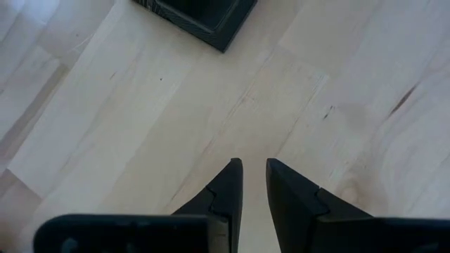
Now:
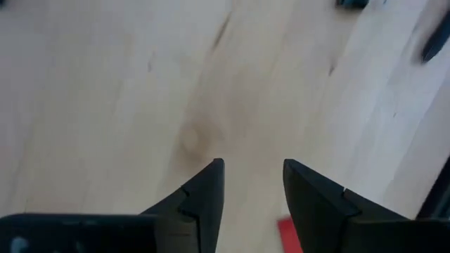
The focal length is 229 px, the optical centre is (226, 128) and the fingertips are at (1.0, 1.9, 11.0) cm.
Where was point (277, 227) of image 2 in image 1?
out of view
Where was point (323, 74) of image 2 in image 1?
out of view
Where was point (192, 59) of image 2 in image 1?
[367, 120]
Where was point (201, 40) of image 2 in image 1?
[381, 104]
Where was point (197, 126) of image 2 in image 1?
[358, 185]
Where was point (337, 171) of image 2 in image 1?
out of view
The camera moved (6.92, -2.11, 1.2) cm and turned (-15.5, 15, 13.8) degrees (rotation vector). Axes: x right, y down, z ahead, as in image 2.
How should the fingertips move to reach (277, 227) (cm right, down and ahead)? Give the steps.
Match in image 1: out of view, so can't triangulate
Estimated depth ≈ 18.9 cm
Right of the camera = (x − centre x) × depth / focal length = (277 − 226) × 18.9 / 229 = 4.2 cm
Down from the camera = (y − centre y) × depth / focal length = (227 − 128) × 18.9 / 229 = 8.2 cm
Offset = (right, down, depth) − fingertips = (4.2, 8.2, 18.9) − (1.0, 1.9, 11.0) = (3.2, 6.3, 7.9) cm
Between the fingers? no
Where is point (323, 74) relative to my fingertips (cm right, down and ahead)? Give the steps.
Match in image 1: out of view, so can't triangulate
Estimated depth ≈ 17.3 cm
Right of the camera = (x − centre x) × depth / focal length = (323 − 226) × 17.3 / 229 = 7.3 cm
Down from the camera = (y − centre y) × depth / focal length = (74 − 128) × 17.3 / 229 = -4.1 cm
Offset = (right, down, depth) − fingertips = (7.3, -4.1, 17.3) − (1.0, 1.9, 11.0) = (6.3, -6.0, 6.3) cm
Between the fingers? no
